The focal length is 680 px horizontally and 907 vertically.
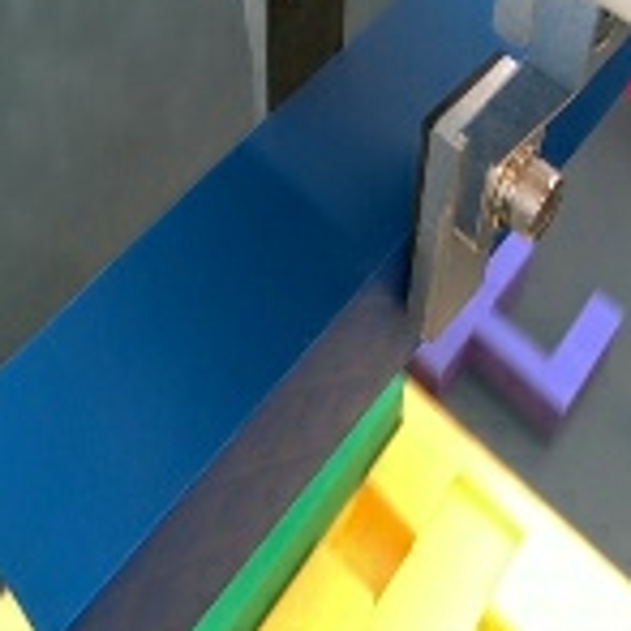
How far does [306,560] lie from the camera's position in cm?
31.9

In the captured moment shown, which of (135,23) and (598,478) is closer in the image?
(598,478)

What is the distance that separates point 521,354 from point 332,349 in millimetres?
280

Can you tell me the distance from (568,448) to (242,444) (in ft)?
1.05

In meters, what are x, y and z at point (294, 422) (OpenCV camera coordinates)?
(-0.004, 0.016, 0.136)

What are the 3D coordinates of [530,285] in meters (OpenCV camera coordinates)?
(0.144, -0.015, 0.450)

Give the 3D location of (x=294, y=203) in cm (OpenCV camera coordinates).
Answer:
(-0.5, -1.8, 14.4)

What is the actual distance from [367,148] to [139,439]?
0.228ft

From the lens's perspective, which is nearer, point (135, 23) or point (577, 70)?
point (577, 70)

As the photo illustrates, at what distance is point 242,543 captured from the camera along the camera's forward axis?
0.14 m

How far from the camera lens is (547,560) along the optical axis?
0.31m

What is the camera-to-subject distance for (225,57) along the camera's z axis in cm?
46.1

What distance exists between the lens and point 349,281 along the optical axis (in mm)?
135

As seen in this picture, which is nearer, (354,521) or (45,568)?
(45,568)

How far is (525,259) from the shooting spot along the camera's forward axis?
0.42 metres

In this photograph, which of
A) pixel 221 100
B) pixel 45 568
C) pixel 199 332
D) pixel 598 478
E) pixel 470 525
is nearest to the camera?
pixel 45 568

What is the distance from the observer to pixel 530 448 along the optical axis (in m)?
0.40

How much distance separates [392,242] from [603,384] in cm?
32.3

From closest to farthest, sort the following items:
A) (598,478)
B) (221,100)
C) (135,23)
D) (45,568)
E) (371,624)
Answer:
(45,568)
(371,624)
(598,478)
(135,23)
(221,100)

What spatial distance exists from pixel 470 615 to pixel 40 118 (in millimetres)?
314

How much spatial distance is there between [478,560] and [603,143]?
0.978ft

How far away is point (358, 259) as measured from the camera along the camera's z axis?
13.7 cm

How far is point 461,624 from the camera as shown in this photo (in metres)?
0.31
